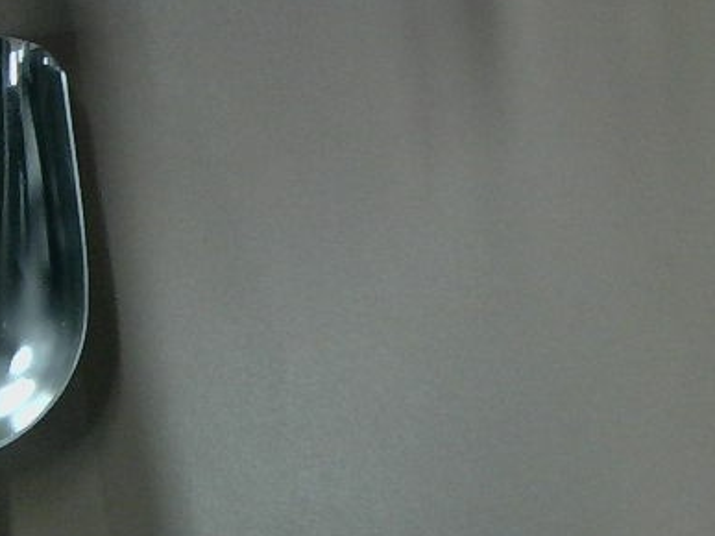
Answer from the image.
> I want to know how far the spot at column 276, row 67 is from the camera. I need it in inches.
12.3 inches
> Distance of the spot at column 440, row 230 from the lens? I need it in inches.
12.9 inches
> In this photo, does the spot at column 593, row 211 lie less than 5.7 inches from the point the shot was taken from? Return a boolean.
false
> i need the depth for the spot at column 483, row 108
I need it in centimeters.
32.1 centimeters
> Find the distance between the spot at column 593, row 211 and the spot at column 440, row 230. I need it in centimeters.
5.8 centimeters
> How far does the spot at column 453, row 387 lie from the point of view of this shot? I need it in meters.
0.337 meters
